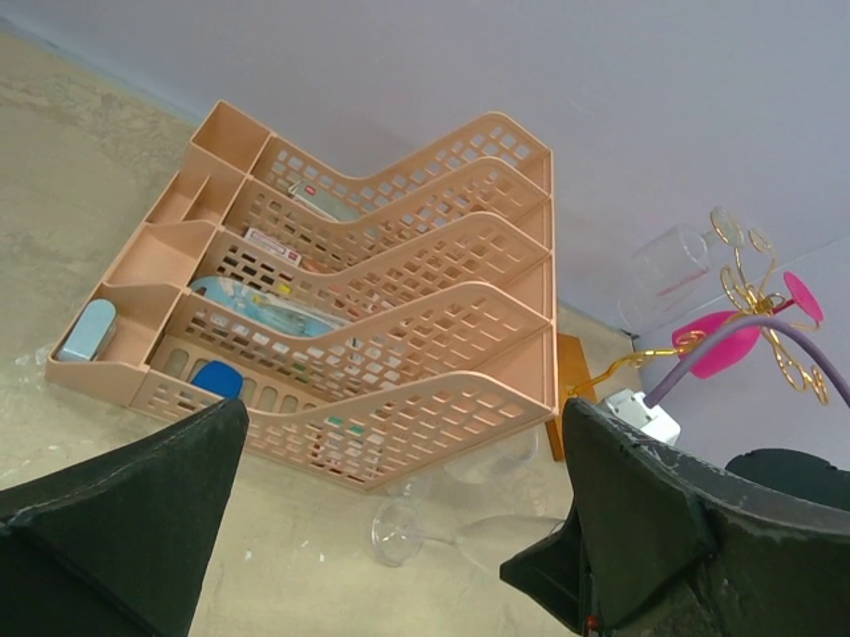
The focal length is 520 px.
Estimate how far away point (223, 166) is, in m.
0.532
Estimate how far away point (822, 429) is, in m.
0.764
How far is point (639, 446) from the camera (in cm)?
10.3
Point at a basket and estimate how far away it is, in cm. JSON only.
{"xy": [415, 251], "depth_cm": 48.2}
